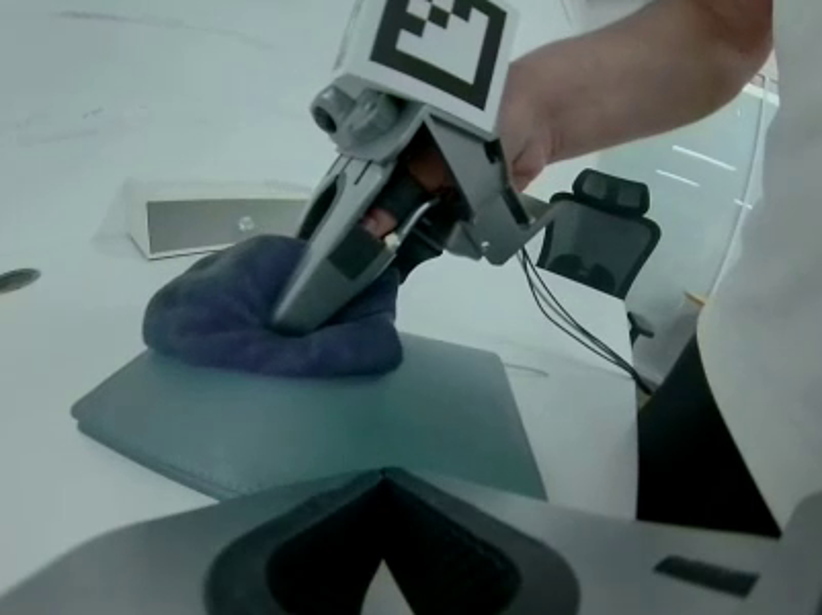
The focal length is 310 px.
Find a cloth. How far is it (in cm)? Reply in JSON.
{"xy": [247, 324], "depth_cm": 15.6}
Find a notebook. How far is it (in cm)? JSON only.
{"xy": [335, 427], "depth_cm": 14.1}
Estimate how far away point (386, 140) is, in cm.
11.7
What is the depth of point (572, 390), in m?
0.212
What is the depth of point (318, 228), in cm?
15.1
